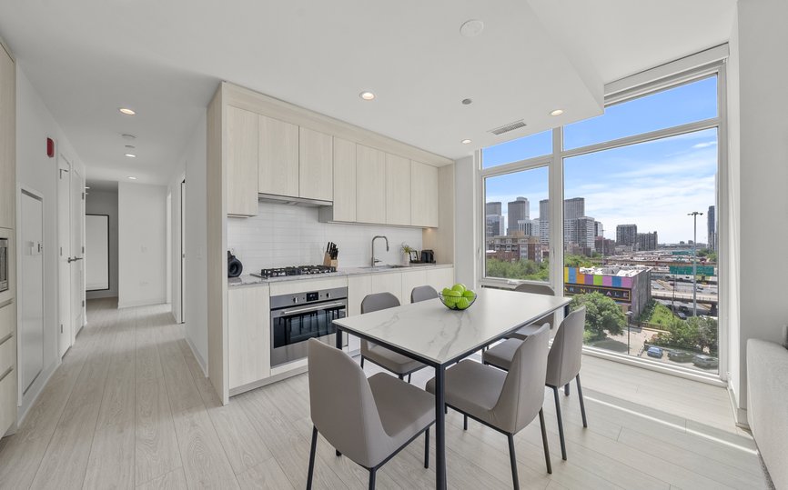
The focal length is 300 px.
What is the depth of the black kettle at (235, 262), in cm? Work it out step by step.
Edges: (229, 250), (230, 278)
Physical size ≈ 25.5 cm
Size in the image = √((230 - 229)² + (278 - 250)²) = 28 px
Distance from the camera = focal length · physical size / size in the image = 300 · 25.5 / 28 = 273.2 cm
